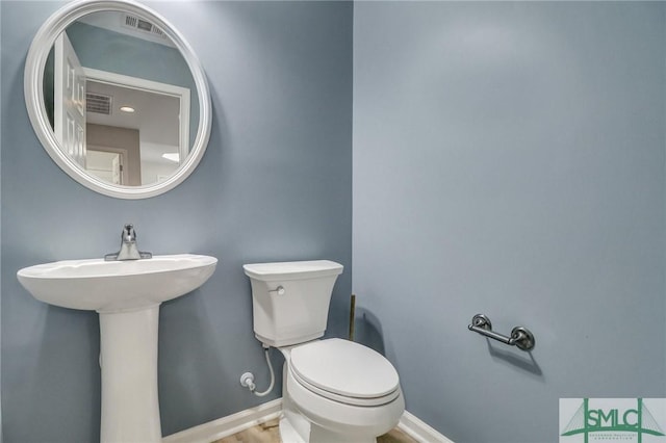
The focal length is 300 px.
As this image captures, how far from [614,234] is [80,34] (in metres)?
1.94

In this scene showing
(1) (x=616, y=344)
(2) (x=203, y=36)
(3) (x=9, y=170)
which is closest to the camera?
(1) (x=616, y=344)

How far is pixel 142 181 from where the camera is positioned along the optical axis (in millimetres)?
1249

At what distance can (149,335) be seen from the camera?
108cm

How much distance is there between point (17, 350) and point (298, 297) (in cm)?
101

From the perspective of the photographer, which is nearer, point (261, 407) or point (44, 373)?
point (44, 373)

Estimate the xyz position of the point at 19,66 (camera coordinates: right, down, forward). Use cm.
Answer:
(-109, -54, 104)

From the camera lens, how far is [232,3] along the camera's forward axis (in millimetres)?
1424

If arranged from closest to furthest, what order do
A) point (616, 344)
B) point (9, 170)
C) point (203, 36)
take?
1. point (616, 344)
2. point (9, 170)
3. point (203, 36)

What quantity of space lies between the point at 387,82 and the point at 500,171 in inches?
31.6

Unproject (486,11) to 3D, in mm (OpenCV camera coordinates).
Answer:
(585, -799, 1139)

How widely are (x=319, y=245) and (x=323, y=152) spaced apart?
21.1 inches

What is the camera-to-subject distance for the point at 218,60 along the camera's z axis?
1403mm

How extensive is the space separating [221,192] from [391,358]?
1.21 meters

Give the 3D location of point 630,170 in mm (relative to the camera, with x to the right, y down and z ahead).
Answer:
(801, -139, 806)

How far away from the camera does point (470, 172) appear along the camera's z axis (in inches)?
47.2

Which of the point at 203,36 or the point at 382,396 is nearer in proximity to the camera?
the point at 382,396

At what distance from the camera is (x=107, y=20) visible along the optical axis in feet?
3.93

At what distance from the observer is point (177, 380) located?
1314 mm

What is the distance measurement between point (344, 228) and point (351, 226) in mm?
50

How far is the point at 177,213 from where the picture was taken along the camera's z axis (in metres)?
1.30

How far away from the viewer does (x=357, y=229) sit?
1.81m

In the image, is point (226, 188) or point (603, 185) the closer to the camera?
point (603, 185)
